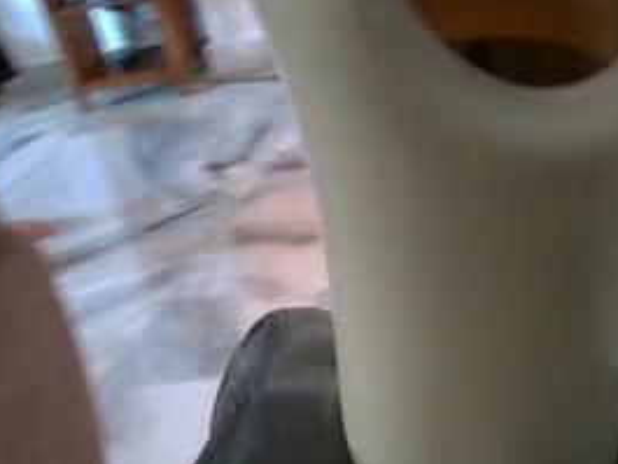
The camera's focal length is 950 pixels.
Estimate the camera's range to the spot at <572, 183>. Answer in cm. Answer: ~5.9 centimeters.
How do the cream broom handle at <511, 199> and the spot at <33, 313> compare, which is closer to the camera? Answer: The cream broom handle at <511, 199>.
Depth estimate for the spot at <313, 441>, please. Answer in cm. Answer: ~6.8 centimeters.
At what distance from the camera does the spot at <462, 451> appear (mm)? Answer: ~62 millimeters.
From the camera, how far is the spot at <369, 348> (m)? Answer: ~0.062 meters.
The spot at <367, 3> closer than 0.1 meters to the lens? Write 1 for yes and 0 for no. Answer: 1
